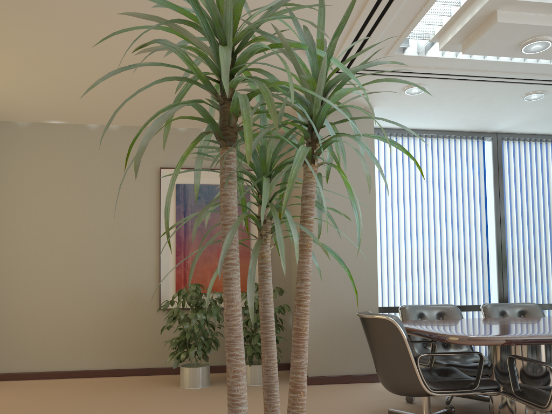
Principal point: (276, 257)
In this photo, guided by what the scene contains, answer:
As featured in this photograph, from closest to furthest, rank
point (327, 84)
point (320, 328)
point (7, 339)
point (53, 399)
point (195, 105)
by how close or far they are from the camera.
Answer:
1. point (195, 105)
2. point (327, 84)
3. point (53, 399)
4. point (320, 328)
5. point (7, 339)

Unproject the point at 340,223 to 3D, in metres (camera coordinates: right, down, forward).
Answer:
(0.71, -0.37, 5.20)

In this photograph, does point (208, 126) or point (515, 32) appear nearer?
point (208, 126)

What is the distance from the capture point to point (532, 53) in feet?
12.1

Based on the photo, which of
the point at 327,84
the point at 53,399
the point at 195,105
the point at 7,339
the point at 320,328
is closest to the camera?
the point at 195,105

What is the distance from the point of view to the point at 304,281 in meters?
1.27

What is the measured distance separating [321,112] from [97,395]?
4271mm

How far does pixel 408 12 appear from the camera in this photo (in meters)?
3.49

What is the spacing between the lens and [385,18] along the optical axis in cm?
353

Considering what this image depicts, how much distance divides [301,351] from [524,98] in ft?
16.4

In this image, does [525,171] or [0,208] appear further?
[525,171]

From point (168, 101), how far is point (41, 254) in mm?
2361

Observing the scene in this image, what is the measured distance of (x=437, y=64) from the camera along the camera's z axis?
14.2ft

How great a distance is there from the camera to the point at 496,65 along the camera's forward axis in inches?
171

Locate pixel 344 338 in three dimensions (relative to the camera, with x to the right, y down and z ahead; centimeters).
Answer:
(74, 88, 512)

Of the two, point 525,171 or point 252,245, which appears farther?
point 525,171

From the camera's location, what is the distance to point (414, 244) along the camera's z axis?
20.1 ft

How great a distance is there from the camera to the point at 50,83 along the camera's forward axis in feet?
15.1

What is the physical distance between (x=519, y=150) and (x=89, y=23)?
5551 millimetres

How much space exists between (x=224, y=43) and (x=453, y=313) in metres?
3.89

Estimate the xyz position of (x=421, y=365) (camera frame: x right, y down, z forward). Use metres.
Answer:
(1.24, 0.92, 4.03)

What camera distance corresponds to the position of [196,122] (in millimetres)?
5745

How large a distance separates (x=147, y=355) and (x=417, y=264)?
3.57 m
